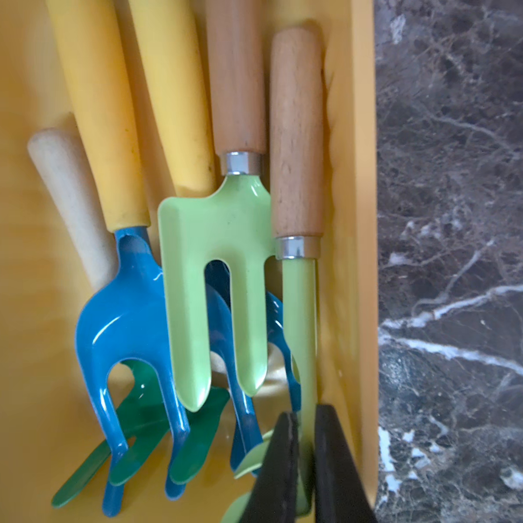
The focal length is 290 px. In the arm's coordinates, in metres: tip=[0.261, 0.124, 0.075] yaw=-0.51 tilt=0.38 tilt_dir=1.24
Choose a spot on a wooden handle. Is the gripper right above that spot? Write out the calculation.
Wooden handle: at (297, 146)
Spot straight below the gripper: (313, 432)
Offset right in the image ≈ -0.007 m
Offset up in the image ≈ 0.090 m
Image right, in the arm's axes = (cos(yaw), sin(yaw)) = (cos(-0.51), sin(-0.51)) = (0.873, -0.488)
Image up, in the arm's axes = (-sin(yaw), cos(yaw)) = (0.488, 0.873)
Move = offset right * image right + offset up * image up = -0.007 * (0.873, -0.488) + 0.090 * (0.488, 0.873) = (0.038, 0.082) m
Target = tip + move = (0.261, 0.124) + (0.038, 0.082) = (0.299, 0.206) m
Length of the move = sqrt(0.038^2 + 0.082^2) = 0.090 m
Lined up (within 0.02 m)? 0.090 >= 0.02, so no
